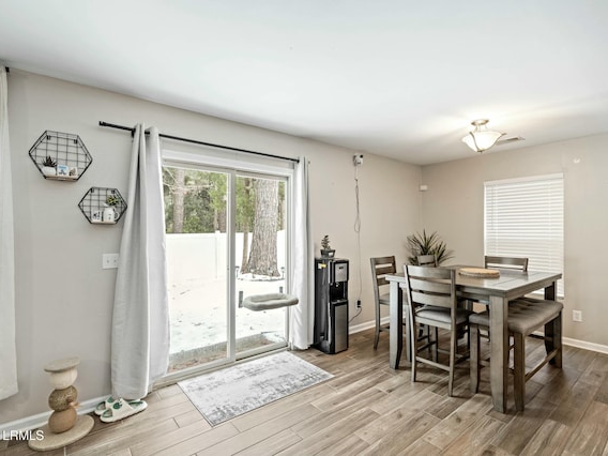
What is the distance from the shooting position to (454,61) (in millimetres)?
2107

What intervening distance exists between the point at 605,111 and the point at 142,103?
171 inches

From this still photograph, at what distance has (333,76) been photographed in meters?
2.32

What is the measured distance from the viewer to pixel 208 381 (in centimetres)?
289

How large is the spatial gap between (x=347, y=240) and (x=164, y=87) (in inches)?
111

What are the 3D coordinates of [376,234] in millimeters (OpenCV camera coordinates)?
(1104, 106, 4672)

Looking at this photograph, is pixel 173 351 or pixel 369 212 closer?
pixel 173 351

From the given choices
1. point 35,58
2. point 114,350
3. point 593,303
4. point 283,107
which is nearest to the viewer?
point 35,58

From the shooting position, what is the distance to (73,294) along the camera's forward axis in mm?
2371

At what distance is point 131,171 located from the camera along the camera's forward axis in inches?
100

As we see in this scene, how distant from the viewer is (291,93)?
2.61 meters

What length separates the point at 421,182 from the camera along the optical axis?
214 inches

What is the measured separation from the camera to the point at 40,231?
226 centimetres

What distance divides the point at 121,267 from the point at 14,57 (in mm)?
1598

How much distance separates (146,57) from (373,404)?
3097 mm

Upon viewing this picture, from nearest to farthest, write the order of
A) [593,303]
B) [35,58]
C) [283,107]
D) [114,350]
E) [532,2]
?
[532,2], [35,58], [114,350], [283,107], [593,303]

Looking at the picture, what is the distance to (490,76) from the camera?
231 cm

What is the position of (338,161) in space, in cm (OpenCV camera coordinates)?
(48, -92, 422)

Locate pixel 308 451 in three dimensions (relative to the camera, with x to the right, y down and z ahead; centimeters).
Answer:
(3, 144, 197)

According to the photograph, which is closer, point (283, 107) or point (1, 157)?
point (1, 157)

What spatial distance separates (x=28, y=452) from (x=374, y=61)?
3.46 m

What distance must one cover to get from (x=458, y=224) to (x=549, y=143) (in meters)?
1.56

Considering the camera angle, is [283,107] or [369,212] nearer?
[283,107]
